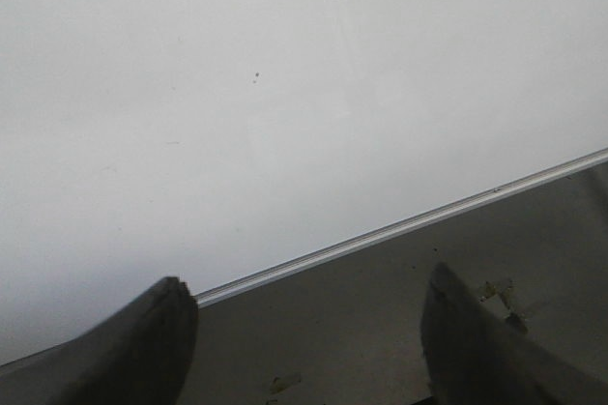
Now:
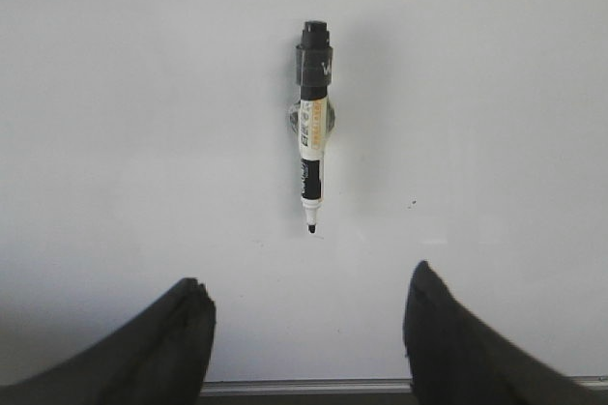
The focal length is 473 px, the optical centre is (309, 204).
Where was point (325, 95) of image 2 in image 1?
out of view
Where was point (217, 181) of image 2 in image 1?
[28, 115]
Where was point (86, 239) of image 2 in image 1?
out of view
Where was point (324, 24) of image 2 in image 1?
out of view
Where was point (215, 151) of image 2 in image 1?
[6, 81]
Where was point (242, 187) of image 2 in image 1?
[60, 113]
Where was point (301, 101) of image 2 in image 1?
out of view
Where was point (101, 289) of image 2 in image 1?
out of view
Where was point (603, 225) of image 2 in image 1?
[454, 42]
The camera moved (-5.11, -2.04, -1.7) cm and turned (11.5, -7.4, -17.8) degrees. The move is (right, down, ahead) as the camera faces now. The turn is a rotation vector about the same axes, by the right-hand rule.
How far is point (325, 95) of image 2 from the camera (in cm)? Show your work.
In image 1: out of view, so can't triangulate
Depth by eye: about 27.8 cm
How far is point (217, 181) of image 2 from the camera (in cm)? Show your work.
In image 1: (28, 115)
Lens distortion: small
Without the rotation = (28, 115) rotated by (-11.5, 7.4, 17.8) degrees = (134, 147)
Disparity in x = 134 - 217 = -83 px
Pixels from centre = 134 - 309 = -175 px
Depth = (focal length * move right - pixels from centre * move ahead) / disparity = (473 * (-5.11) - (-175) * (-1.7)) / (-83) = (-2417.03 - 297.5) / (-83) = -2714.53 / (-83) = 32.7 cm
